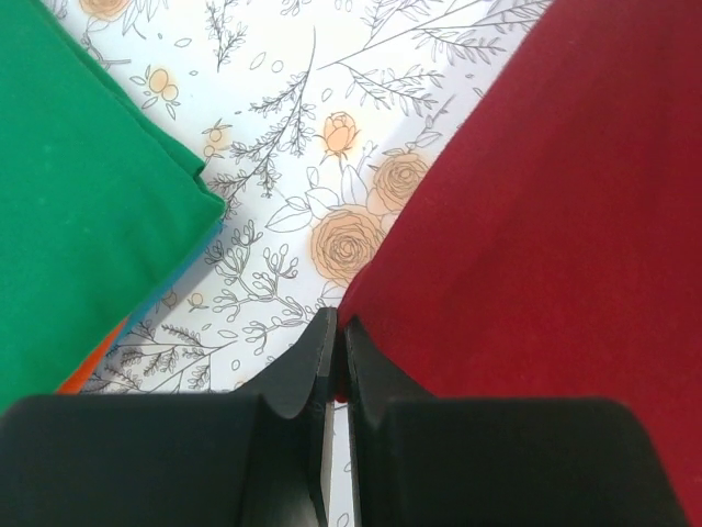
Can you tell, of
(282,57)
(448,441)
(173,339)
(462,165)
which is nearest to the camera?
(448,441)

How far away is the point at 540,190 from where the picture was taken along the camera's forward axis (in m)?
0.178

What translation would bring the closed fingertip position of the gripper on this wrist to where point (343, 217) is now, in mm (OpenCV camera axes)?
(2, -42, 64)

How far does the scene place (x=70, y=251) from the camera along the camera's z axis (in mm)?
177

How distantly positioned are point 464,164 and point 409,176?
0.039 m

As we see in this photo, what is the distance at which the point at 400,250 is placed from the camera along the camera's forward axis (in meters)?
0.171

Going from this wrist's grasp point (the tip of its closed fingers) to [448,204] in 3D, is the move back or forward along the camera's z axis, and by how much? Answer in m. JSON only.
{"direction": "forward", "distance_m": 0.022}

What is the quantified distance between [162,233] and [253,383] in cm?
11.8

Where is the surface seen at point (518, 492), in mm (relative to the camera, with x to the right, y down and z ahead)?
(12, 15, 29)

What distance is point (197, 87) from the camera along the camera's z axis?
0.227 meters

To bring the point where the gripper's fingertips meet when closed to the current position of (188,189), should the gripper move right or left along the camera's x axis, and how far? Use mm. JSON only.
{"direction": "left", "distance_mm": 62}

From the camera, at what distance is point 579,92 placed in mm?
169

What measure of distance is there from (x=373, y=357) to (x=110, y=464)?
0.242 ft

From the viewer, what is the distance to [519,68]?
163 mm

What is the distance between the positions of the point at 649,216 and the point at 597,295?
0.130 ft

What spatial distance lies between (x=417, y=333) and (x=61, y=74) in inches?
7.32

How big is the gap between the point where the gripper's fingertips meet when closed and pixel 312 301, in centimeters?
7.1

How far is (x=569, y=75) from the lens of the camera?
166 mm

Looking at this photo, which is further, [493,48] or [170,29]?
[170,29]

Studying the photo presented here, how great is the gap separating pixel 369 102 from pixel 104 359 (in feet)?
0.683

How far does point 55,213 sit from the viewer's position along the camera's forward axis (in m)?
0.176

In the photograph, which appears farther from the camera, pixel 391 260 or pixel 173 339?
pixel 173 339

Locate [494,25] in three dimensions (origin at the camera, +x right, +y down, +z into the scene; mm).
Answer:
(68, -108, 191)

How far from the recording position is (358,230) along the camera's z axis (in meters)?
0.212

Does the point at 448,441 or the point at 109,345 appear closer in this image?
the point at 448,441

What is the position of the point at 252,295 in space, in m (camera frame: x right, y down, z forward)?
(-0.047, 0.015, 0.227)

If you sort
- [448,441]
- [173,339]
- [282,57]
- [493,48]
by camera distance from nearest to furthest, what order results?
1. [448,441]
2. [493,48]
3. [282,57]
4. [173,339]
